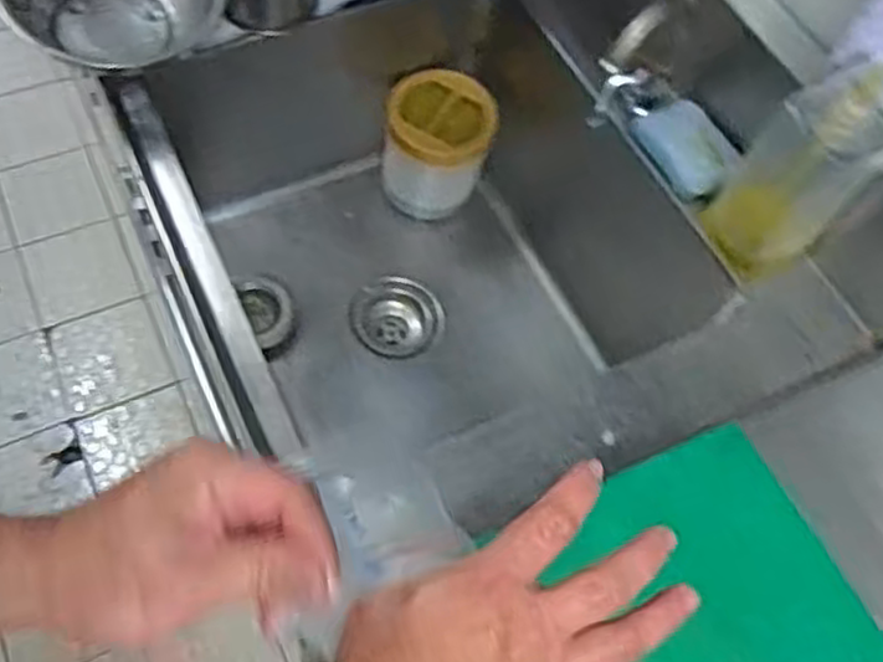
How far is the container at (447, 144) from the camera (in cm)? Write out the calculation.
Opposite edges: (439, 67), (439, 220)
Real size ≈ 22.9 cm
Apparent size = 220 - 67 = 153 px
Focal length ≈ 890 px
Distance = focal length × real size / apparent size = 890 × 22.9 / 153 = 133.2 cm
